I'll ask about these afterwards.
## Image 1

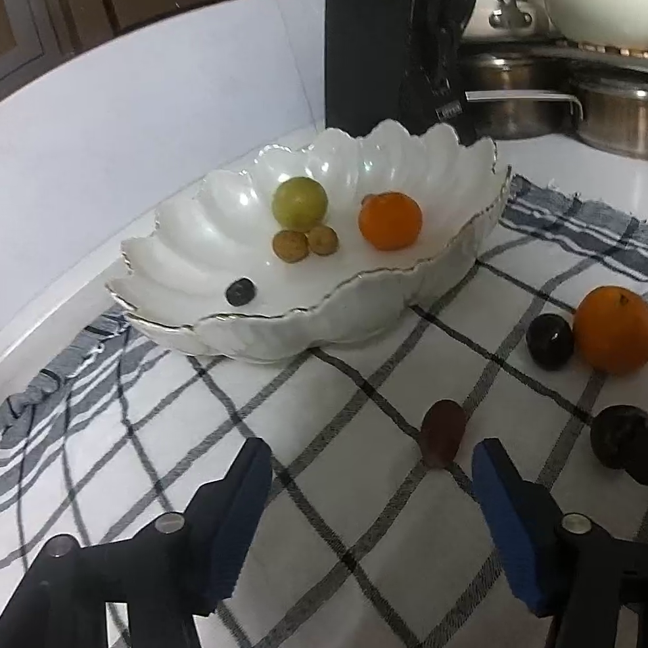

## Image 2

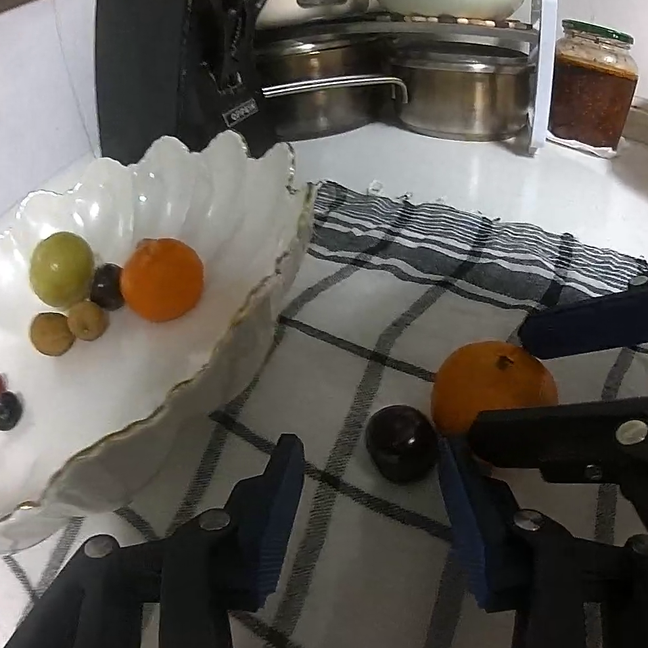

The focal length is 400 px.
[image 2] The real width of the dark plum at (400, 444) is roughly 24 millimetres.
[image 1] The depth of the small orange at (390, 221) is 270 millimetres.
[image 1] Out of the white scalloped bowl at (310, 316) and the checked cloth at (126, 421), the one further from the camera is the checked cloth.
